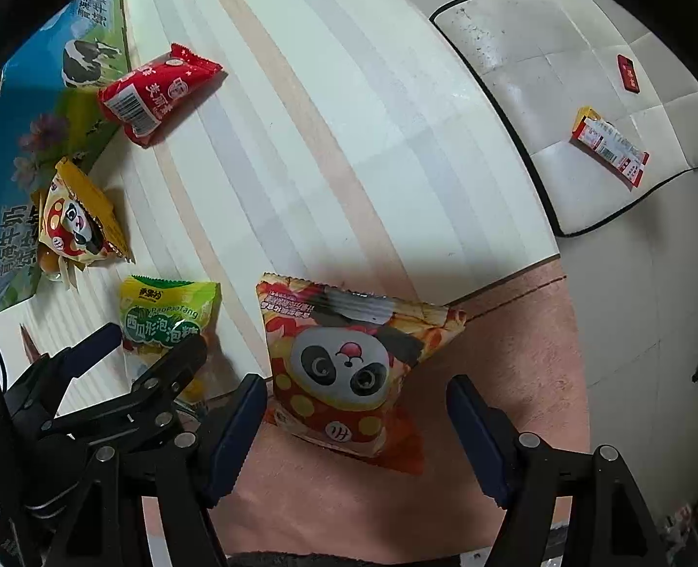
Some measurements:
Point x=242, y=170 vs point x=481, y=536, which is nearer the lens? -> point x=242, y=170
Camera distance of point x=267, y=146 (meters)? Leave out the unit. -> 0.112
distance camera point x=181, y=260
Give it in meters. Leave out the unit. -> 0.133
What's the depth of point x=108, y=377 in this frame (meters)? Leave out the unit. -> 0.179
